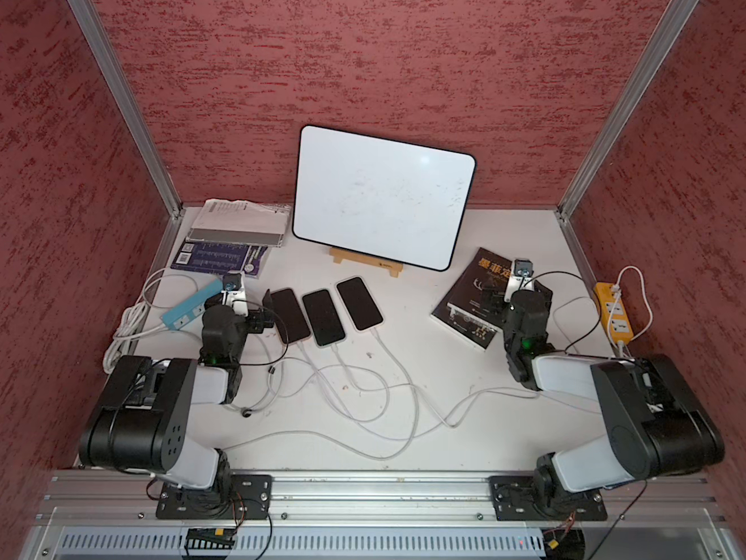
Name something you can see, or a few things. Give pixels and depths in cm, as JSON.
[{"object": "white board with black frame", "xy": [399, 202], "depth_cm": 98.3}, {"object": "white coiled cable left edge", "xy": [127, 330], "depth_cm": 98.0}, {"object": "white power strip cord", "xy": [616, 289], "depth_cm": 101.6}, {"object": "purple and grey booklet", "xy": [229, 236], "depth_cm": 111.3}]
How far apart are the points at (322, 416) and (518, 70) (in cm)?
88.3
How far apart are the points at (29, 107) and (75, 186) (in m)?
0.165
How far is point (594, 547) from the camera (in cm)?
70.8
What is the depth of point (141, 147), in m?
1.076
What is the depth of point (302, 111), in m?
1.023
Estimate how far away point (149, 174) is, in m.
1.137
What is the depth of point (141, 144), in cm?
106.5
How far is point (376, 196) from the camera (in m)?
0.989
